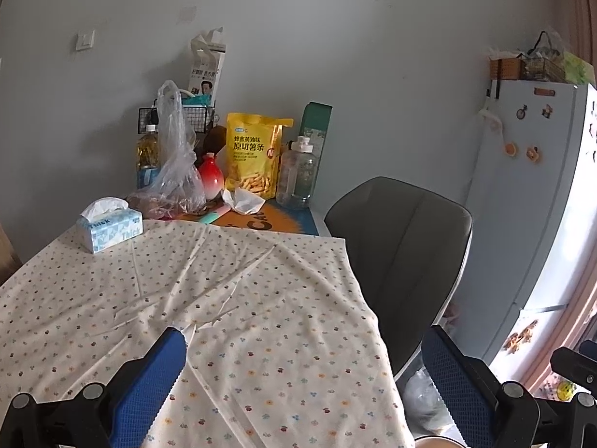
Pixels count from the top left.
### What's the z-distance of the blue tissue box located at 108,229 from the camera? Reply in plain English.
The camera is separated from the blue tissue box located at 108,229 by 20.5 inches.

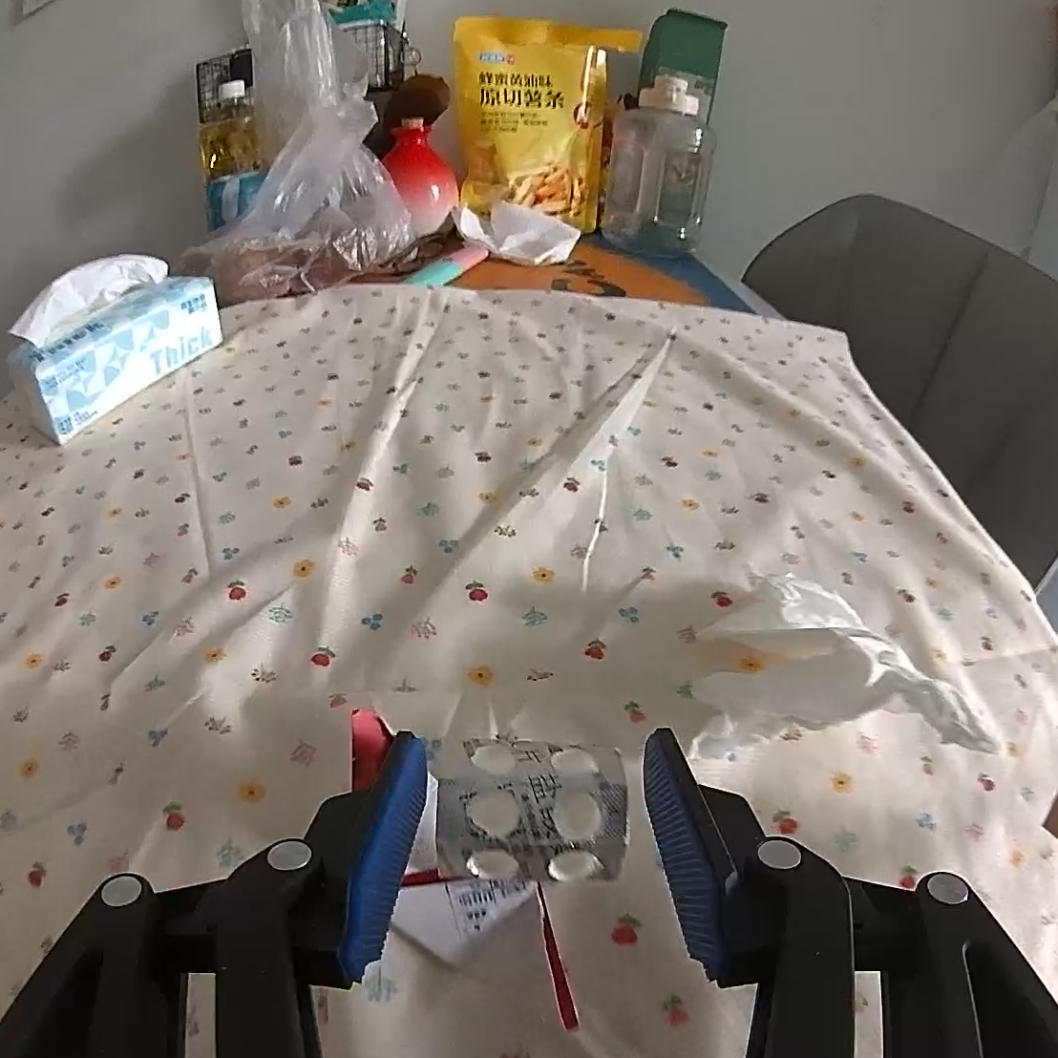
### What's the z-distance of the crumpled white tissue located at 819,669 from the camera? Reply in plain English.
The camera is separated from the crumpled white tissue located at 819,669 by 5.7 inches.

